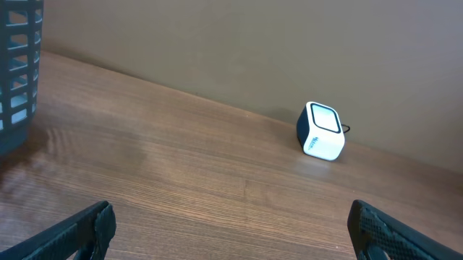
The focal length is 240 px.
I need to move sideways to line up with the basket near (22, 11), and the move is 8.1in left.
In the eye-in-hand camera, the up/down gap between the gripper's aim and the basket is 3.0in up.
